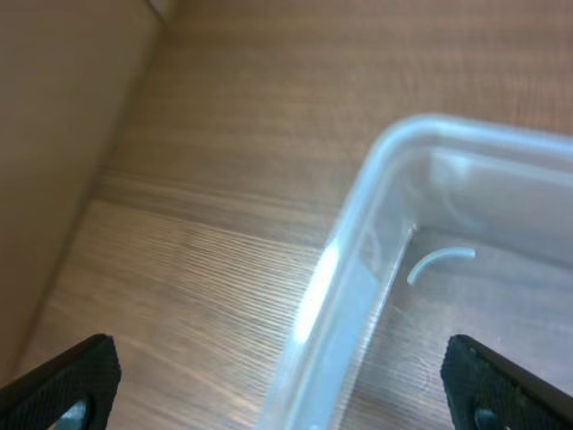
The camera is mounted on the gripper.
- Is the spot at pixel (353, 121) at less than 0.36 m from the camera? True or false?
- true
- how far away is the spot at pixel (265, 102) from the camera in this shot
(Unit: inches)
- approx. 11.3 in
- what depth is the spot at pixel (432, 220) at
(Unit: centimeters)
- approx. 22.4 cm
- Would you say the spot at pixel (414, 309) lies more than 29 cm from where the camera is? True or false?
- false
